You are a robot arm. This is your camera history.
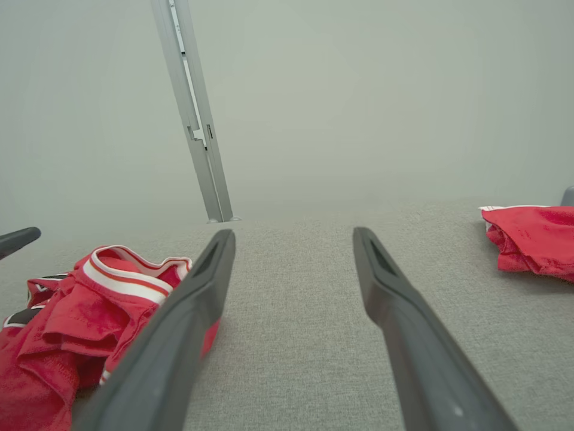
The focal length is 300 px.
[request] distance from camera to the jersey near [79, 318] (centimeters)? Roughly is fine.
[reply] 21 cm
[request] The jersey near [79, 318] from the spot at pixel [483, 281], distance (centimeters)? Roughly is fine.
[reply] 37 cm
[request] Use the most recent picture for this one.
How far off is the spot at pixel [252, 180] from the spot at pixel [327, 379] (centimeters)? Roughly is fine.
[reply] 63 cm
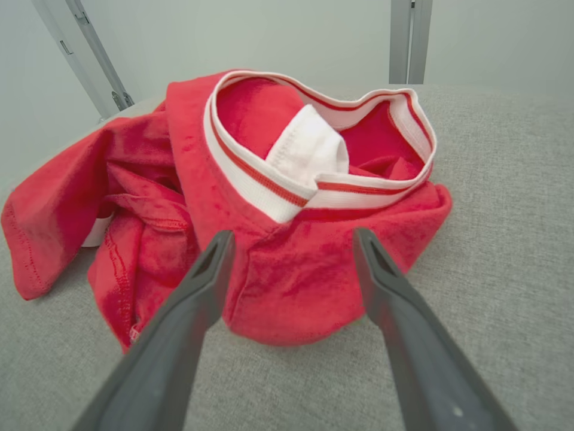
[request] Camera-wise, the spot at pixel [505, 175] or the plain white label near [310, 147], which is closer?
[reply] the plain white label near [310, 147]
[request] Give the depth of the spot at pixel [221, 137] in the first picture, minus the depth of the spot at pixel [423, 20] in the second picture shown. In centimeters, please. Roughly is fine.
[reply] 20 cm
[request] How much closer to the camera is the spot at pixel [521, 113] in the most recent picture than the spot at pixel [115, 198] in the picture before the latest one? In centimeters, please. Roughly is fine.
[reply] 58 cm
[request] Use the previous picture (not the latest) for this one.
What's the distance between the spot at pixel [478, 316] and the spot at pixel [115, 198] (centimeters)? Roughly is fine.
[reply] 89 cm
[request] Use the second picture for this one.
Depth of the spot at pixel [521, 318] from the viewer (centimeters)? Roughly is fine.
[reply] 14 cm
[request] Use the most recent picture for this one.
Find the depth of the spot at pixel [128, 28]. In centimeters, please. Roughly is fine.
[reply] 91 cm
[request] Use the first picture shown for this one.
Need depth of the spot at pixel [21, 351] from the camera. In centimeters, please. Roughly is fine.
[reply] 20 cm
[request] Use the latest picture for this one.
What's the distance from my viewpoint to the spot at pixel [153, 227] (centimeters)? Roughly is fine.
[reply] 17 cm
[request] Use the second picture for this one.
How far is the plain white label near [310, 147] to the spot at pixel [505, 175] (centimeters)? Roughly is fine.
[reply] 15 cm
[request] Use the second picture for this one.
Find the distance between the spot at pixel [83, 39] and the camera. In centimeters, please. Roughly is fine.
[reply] 97 cm
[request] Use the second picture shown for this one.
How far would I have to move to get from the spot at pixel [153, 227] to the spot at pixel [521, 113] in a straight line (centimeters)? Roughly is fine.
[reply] 32 cm
